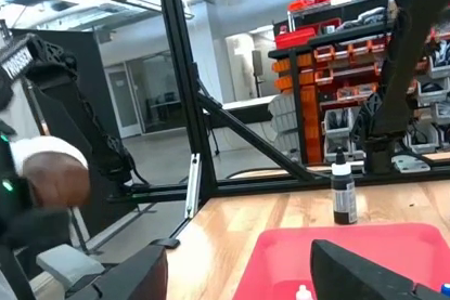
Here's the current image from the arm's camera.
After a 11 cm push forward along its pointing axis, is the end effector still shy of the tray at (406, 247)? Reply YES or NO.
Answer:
YES
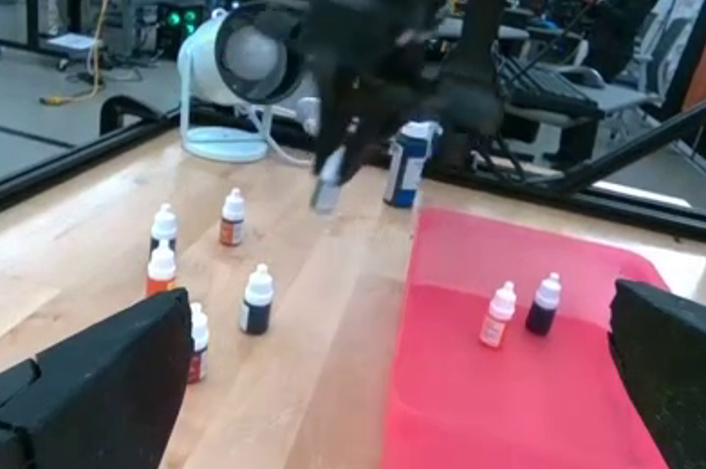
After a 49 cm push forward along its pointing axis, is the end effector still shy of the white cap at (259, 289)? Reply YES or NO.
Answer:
NO
